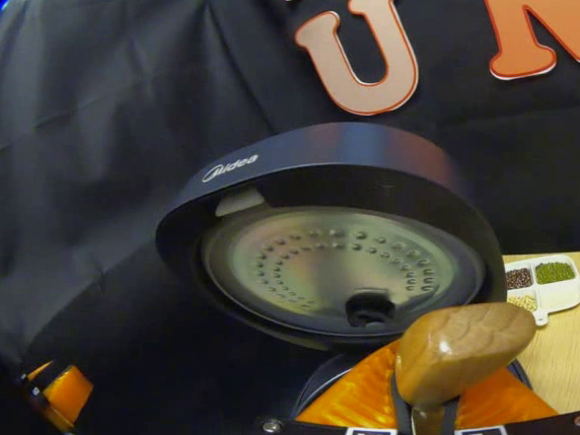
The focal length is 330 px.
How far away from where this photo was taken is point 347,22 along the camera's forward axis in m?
0.552

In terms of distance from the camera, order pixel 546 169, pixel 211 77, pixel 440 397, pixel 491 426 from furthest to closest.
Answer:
1. pixel 211 77
2. pixel 546 169
3. pixel 440 397
4. pixel 491 426

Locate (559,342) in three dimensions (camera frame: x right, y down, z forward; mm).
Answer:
(348, 217, 307)

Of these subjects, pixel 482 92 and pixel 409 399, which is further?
pixel 482 92

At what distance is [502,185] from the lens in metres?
0.534

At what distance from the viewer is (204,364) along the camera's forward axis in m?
0.847

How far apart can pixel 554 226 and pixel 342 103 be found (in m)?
0.554

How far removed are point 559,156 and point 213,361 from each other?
3.441 feet

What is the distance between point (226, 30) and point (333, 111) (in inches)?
16.82

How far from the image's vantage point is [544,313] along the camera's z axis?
35.9 centimetres

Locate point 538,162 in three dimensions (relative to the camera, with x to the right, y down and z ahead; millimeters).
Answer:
(444, -113, 454)

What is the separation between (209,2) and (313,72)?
1.530ft

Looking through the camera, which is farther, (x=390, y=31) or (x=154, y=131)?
(x=154, y=131)

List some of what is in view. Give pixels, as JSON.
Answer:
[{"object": "lid", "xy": [338, 260]}]

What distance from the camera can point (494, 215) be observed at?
58.2 cm

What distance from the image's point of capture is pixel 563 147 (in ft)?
1.323

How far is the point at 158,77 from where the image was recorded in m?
0.875

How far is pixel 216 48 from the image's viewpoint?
0.807m
